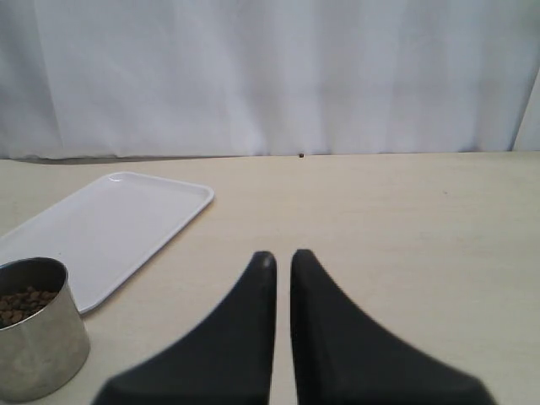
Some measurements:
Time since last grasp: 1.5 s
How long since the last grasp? It has been 1.5 s since the last grasp.
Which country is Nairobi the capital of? Kenya
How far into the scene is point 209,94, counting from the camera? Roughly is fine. approximately 0.66 metres
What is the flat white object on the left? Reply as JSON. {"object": "tray"}
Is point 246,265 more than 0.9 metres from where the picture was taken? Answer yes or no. no
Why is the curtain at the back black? It isn't black; it's white.
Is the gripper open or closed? It is nearly closed, with a narrow gap between its fingers.
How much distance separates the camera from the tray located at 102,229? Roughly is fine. approximately 0.53 metres
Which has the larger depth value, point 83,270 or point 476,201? point 476,201
